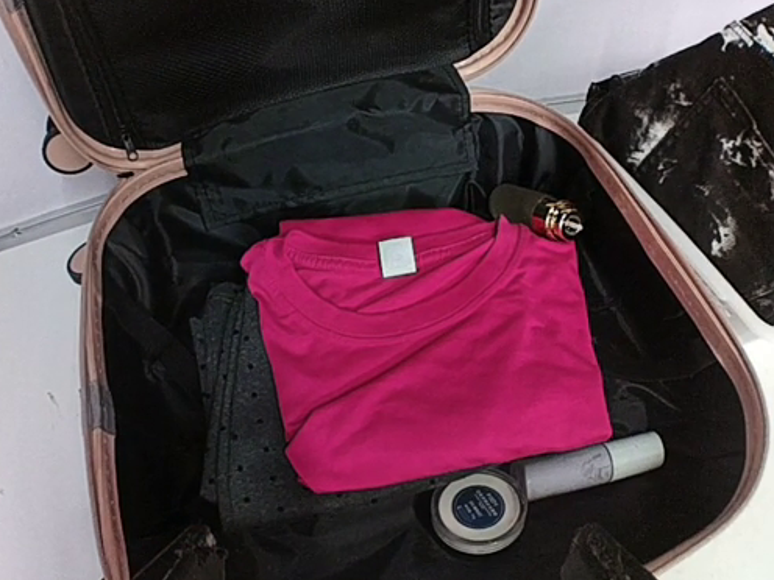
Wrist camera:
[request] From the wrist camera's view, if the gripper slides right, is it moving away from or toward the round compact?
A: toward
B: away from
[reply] A: toward
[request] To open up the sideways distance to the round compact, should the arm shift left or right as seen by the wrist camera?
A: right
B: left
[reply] B: left
